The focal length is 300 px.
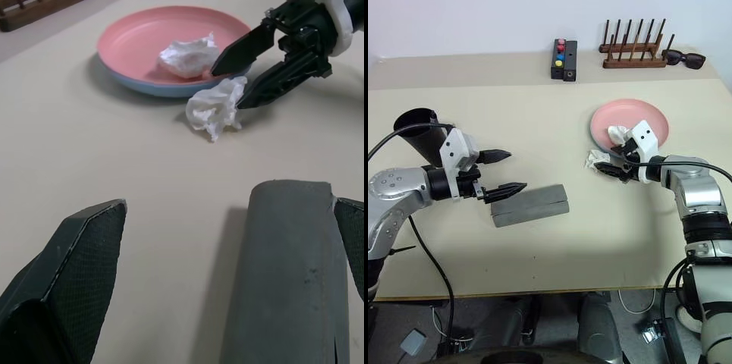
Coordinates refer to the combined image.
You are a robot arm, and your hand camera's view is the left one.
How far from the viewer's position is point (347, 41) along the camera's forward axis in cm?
25.2

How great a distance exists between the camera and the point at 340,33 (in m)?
0.247

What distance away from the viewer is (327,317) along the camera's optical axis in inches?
5.35

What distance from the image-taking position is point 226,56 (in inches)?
12.07

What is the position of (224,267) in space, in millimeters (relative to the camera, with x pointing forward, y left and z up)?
(193, -28, -56)

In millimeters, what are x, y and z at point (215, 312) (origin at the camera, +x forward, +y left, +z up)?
(175, -20, -77)

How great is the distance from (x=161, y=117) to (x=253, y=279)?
20.3 centimetres

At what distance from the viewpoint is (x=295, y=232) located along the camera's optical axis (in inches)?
6.56

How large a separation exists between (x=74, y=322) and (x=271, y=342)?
0.101 m

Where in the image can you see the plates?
(150, 57)

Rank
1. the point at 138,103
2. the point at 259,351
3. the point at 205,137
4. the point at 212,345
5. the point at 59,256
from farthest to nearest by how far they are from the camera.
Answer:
the point at 138,103 > the point at 205,137 > the point at 212,345 > the point at 259,351 > the point at 59,256

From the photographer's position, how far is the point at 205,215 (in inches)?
8.75

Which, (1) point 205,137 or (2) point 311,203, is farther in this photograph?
(1) point 205,137

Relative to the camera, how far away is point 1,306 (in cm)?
5.8

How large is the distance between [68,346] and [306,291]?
12.0cm

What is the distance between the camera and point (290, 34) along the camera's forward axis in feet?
0.856

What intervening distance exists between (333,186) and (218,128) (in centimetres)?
11.5

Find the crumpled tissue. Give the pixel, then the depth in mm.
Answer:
(217, 111), 291 mm

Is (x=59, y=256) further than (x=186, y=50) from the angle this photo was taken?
No
